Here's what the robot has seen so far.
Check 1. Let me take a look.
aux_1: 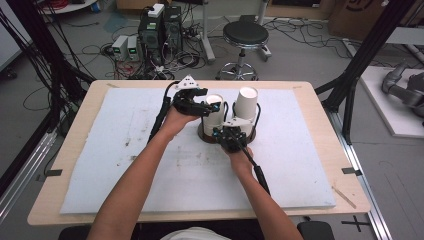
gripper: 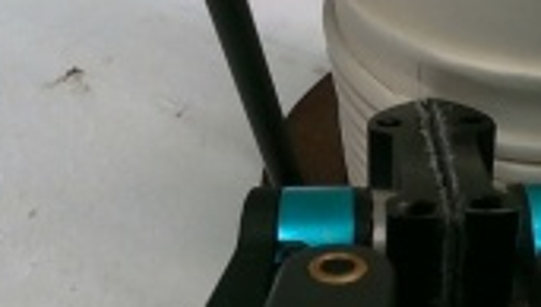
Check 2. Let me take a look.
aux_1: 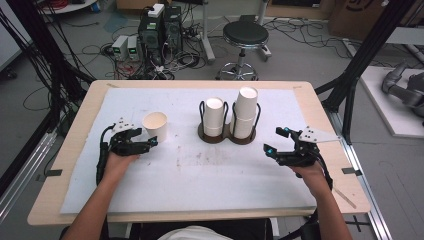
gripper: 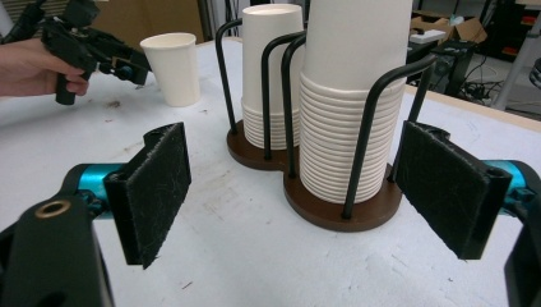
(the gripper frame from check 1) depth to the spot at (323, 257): 0.066 meters
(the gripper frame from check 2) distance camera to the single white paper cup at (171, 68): 0.376 meters
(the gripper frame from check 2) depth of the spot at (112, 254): 0.217 meters
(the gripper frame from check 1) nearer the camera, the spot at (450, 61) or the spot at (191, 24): the spot at (450, 61)
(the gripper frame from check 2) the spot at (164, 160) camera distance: 0.087 meters
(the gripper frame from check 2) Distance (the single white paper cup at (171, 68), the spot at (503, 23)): 2.728 meters
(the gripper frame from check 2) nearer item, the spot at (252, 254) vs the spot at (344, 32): the spot at (344, 32)
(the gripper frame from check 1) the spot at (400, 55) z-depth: 0.093 meters
